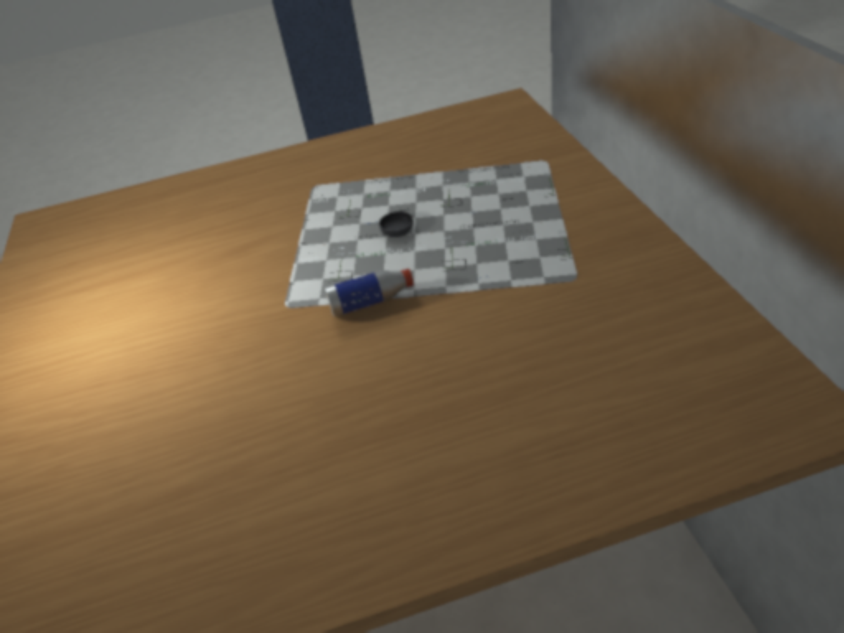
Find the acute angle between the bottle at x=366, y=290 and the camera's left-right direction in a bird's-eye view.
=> around 19 deg
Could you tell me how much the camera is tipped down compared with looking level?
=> around 41 deg
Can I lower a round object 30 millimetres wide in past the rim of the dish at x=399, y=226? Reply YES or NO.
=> YES
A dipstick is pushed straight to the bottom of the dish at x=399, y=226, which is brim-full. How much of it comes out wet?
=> around 14 millimetres
